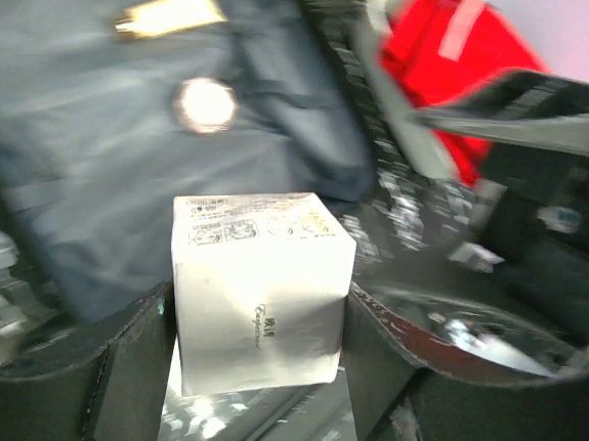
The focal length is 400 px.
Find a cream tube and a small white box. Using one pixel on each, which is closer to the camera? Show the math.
Cream tube: at (182, 10), depth: about 52.7 cm
Small white box: at (262, 262), depth: about 11.9 cm
Depths: 11.9 < 52.7
Closer to the camera: small white box
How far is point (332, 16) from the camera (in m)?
0.699
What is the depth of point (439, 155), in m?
0.658
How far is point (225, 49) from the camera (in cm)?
53.1
